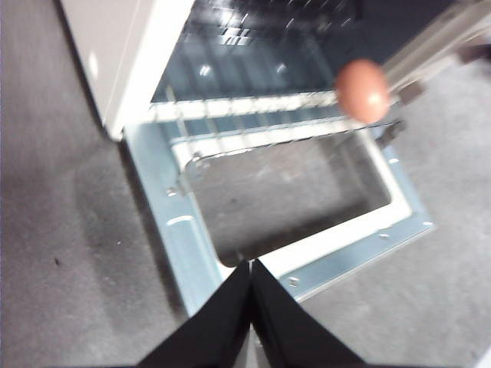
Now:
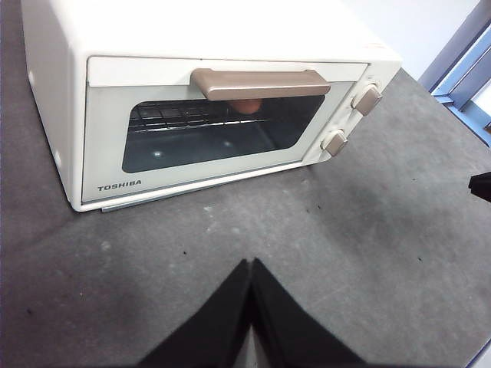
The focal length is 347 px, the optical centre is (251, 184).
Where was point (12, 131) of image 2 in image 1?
[20, 11]
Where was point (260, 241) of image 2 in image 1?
[312, 193]
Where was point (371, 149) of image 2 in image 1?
[425, 95]
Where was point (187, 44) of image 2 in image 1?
out of view
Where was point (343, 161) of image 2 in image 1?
[397, 105]
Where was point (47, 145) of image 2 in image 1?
[66, 37]
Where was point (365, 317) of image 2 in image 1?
[410, 286]
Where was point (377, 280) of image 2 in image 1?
[422, 248]
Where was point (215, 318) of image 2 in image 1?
on the gripper
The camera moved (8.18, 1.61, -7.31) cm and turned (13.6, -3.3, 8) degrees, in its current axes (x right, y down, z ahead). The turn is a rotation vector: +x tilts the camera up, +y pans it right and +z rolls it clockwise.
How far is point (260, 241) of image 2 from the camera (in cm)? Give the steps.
Same point in image 1: (312, 193)
Lens distortion: small
With the camera's turn undone = (312, 193) rotated by (-13.6, 3.3, -8) degrees = (342, 267)
Disparity in x = 342 - 260 = 82 px
Pixels from centre = 342 - 251 = 91 px
Depth = (focal length × move right - pixels from centre × move ahead) / disparity = (347 × 8.18 - 91 × (-7.31)) / 82 = (2838.46 - (-665.21)) / 82 = 3503.67 / 82 = 42.7 cm
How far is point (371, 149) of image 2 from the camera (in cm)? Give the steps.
Same point in image 1: (425, 95)
Lens distortion: small
With the camera's turn undone = (425, 95) rotated by (-13.6, 3.3, -8) degrees = (435, 153)
Disparity in x = 435 - 371 = 64 px
Pixels from centre = 435 - 251 = 184 px
Depth = (focal length × move right - pixels from centre × move ahead) / disparity = (347 × 8.18 - 184 × (-7.31)) / 64 = (2838.46 - (-1345.04)) / 64 = 4183.5 / 64 = 65.4 cm
